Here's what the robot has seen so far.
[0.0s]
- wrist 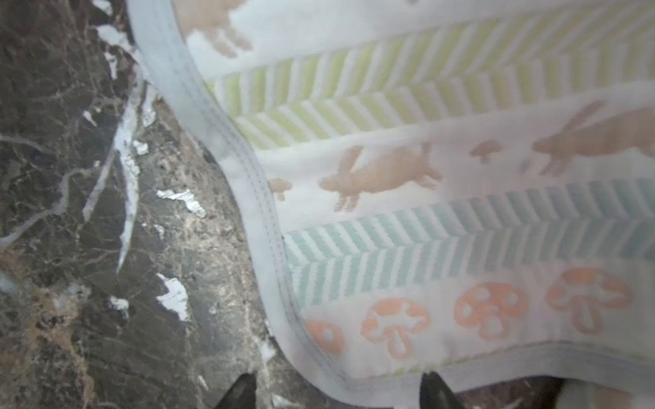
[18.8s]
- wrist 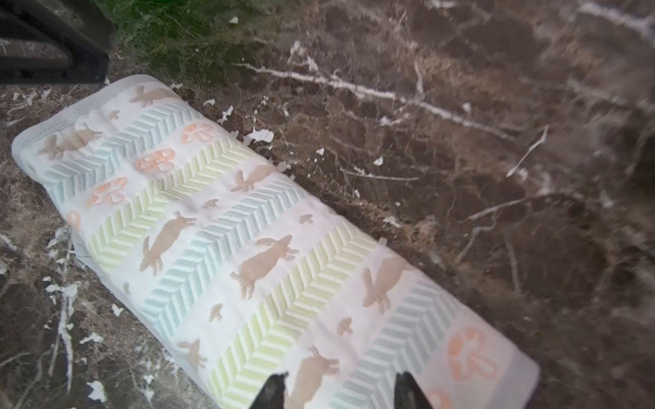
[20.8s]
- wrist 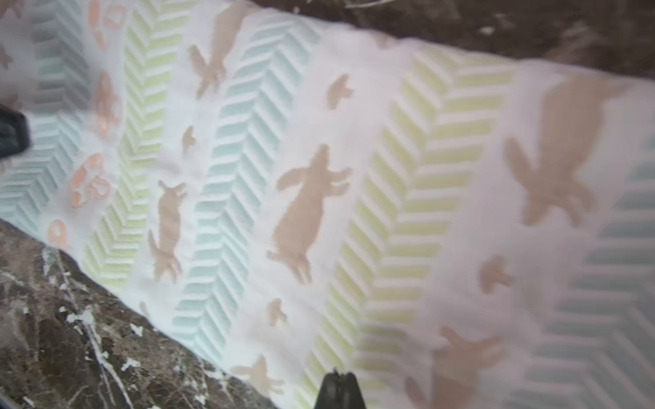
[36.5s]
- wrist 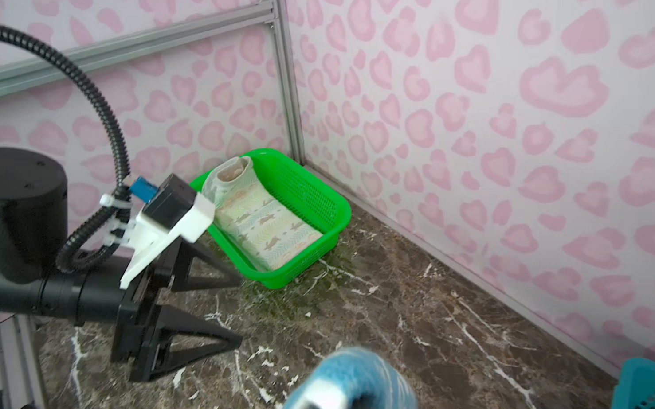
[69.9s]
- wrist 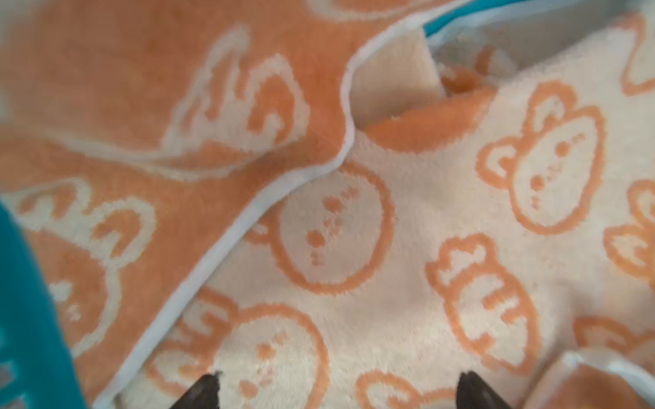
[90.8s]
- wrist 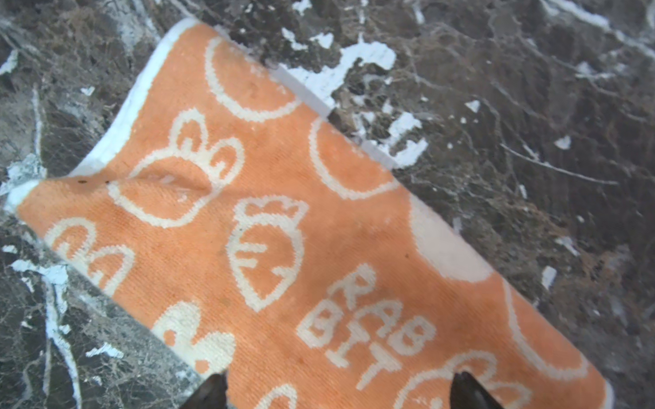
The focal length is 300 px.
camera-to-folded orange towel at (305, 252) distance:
142 mm
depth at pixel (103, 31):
172 mm
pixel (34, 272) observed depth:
168 mm
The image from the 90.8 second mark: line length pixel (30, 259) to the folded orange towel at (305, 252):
155 mm
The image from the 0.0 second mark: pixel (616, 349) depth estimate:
111 mm
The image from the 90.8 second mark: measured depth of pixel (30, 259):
168 mm
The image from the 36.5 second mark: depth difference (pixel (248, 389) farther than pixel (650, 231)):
118 mm
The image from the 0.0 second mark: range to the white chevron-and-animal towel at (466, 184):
120 mm
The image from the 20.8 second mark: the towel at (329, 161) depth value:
104 mm
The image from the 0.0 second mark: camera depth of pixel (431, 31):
103 mm
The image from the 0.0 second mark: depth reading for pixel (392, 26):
102 mm
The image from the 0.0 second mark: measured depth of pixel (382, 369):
127 mm
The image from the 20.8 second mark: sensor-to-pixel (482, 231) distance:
88 mm
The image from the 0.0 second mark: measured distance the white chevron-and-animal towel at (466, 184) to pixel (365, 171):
41 mm
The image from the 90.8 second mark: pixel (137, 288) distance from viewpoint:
140 mm
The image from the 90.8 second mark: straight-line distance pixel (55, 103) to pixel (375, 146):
176 mm
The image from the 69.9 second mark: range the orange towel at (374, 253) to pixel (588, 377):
94 mm
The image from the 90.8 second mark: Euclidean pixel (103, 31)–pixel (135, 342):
160 mm
